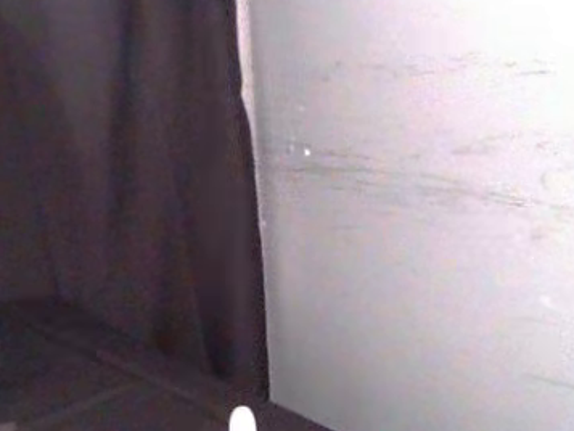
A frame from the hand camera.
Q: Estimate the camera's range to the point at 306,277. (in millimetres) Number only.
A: 943
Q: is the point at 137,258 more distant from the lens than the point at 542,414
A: Yes
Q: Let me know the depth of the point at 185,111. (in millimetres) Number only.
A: 900
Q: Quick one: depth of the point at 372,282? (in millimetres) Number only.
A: 864
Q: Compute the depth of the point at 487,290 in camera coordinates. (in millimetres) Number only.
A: 762
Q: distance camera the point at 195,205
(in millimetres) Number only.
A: 936
